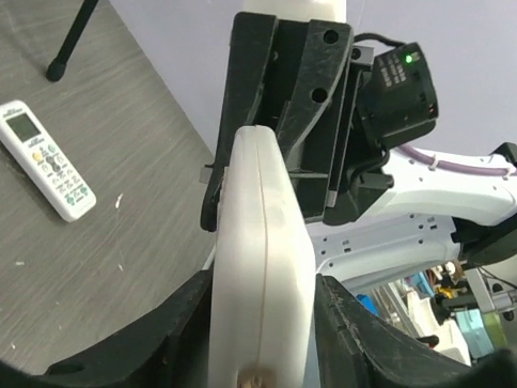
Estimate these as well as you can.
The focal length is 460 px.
[INFO] physical length of the remote: 131 millimetres
